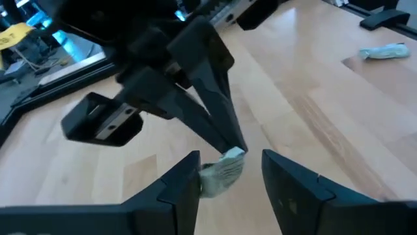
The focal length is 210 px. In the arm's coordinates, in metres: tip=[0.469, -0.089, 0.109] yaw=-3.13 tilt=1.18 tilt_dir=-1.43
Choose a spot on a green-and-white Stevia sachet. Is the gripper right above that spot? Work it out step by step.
Green-and-white Stevia sachet: at (221, 173)
Going straight down, the gripper lands at: (229, 156)
Error right in the image ≈ -0.004 m
Error up in the image ≈ -0.010 m
Image right, in the arm's axes = (cos(yaw), sin(yaw)) = (cos(-3.13), sin(-3.13)) = (-1.000, -0.012)
Image up, in the arm's axes = (-sin(yaw), cos(yaw)) = (0.012, -1.000)
Move = error right × image right + error up × image up = -0.004 × (-1.000, -0.012) + (-0.010) × (0.012, -1.000) = (0.004, 0.010) m
New position = tip + move = (0.469, -0.089) + (0.004, 0.010) = (0.473, -0.079) m
Length of the move = √(0.004² + 0.010²) = 0.011 m
Lined up (within 0.02 m)? 0.011 < 0.02, so yes
